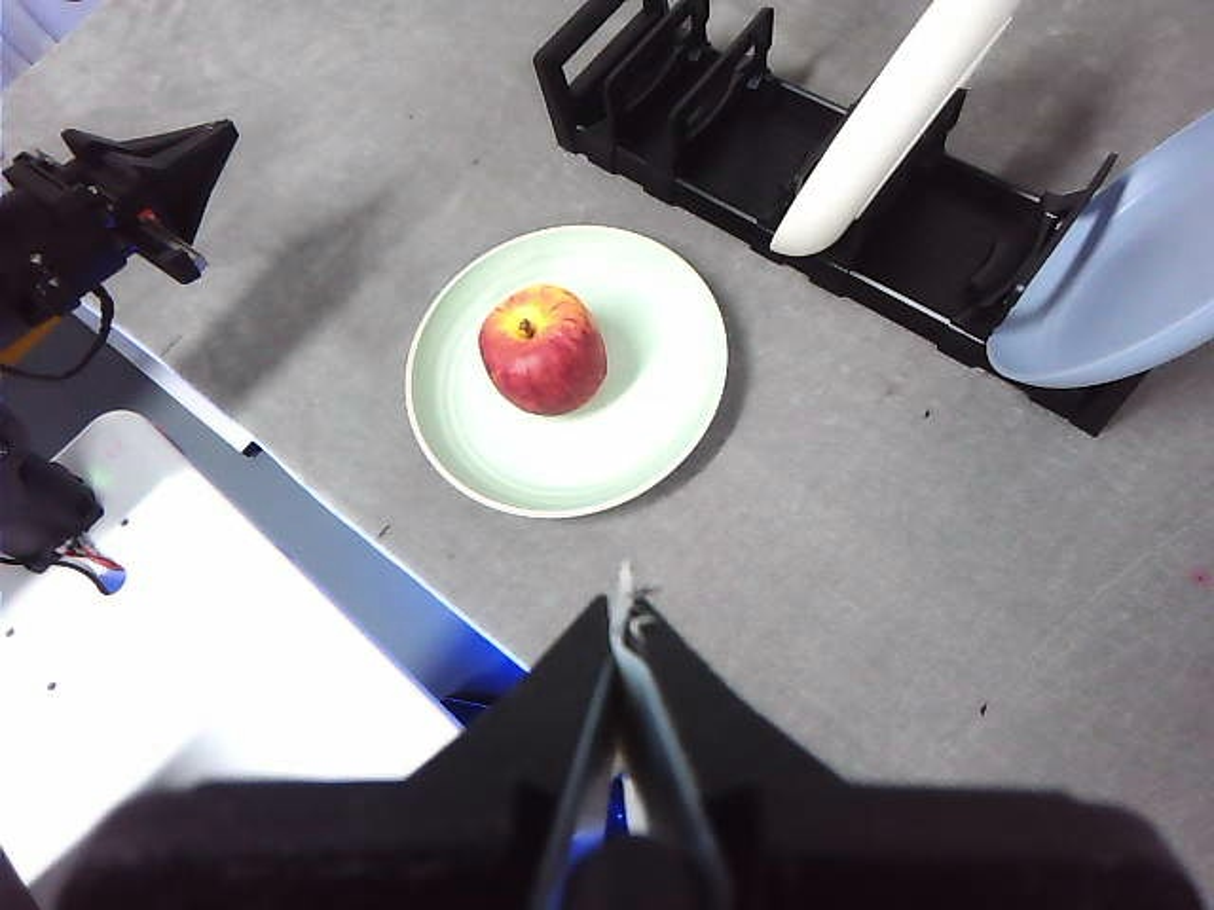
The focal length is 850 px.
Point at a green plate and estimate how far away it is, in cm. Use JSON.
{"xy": [579, 463], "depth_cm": 51.7}
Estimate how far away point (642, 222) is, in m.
0.584
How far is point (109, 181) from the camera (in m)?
0.457
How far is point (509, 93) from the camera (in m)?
0.645
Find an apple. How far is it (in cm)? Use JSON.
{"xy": [541, 342], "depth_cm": 47.6}
